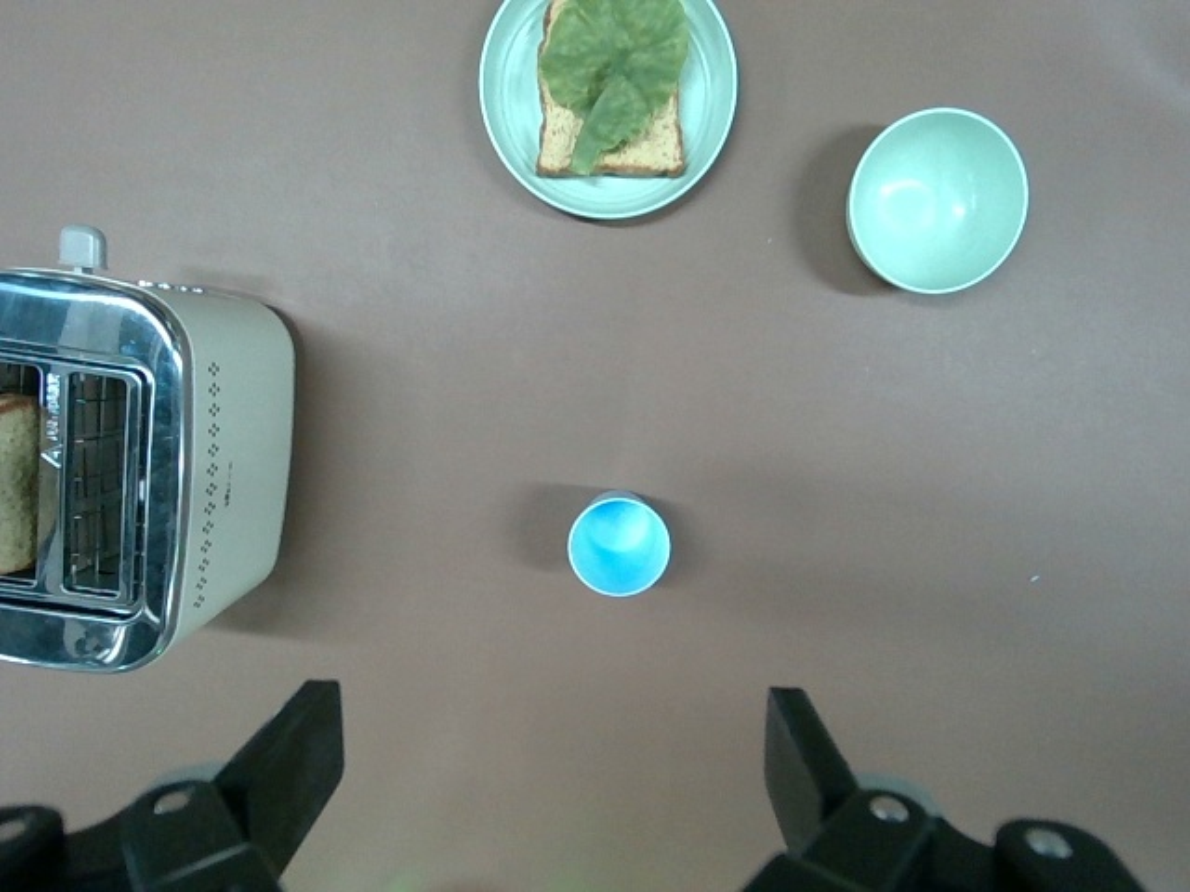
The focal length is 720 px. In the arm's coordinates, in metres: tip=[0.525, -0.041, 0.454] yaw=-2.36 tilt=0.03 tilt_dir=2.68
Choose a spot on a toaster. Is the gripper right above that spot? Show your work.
Toaster: at (155, 385)
Going straight down, the gripper lands at: (585, 466)
Error right in the image: about -0.256 m
Error up in the image: about 0.080 m
Image right, in the arm's axes = (cos(yaw), sin(yaw)) = (cos(-2.36), sin(-2.36)) = (-0.710, -0.704)
Image up, in the arm's axes = (-sin(yaw), cos(yaw)) = (0.704, -0.710)
Move = error right * image right + error up * image up = -0.256 * (-0.710, -0.704) + 0.080 * (0.704, -0.710) = (0.238, 0.123) m
New position = tip + move = (0.525, -0.041) + (0.238, 0.123) = (0.763, 0.082) m
Distance to move = sqrt(0.238^2 + 0.123^2) = 0.268 m
Lined up (within 0.02 m)? 0.268 >= 0.02, so no
